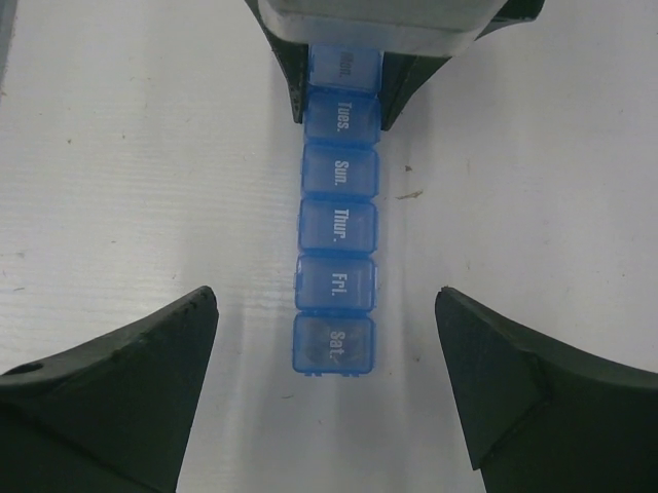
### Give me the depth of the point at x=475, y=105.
0.244 m

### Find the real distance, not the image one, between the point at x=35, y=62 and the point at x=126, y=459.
0.242 m

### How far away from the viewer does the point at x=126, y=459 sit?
0.087 m

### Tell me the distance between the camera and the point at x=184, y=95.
0.231 m

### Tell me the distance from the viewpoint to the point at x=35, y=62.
0.227 m

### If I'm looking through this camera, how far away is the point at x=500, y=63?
0.251 m

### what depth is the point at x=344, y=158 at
0.204 m

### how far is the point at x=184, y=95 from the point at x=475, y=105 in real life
0.174 m

